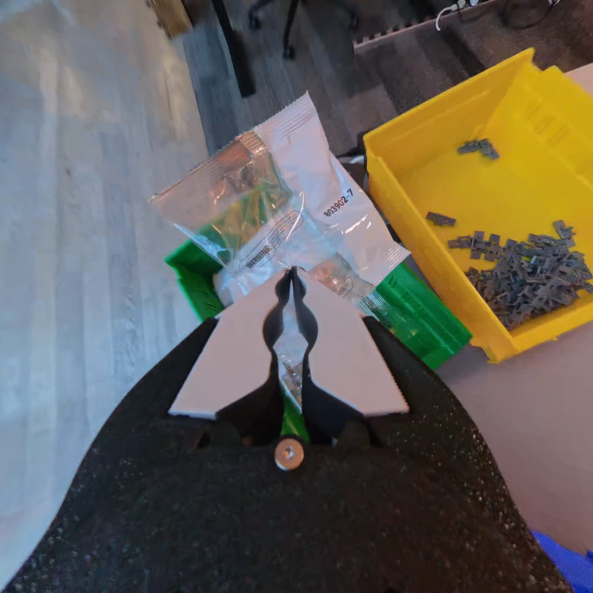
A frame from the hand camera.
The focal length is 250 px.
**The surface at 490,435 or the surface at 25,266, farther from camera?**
the surface at 25,266

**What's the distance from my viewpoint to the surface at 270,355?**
0.08m

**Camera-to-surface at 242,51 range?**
1.54m

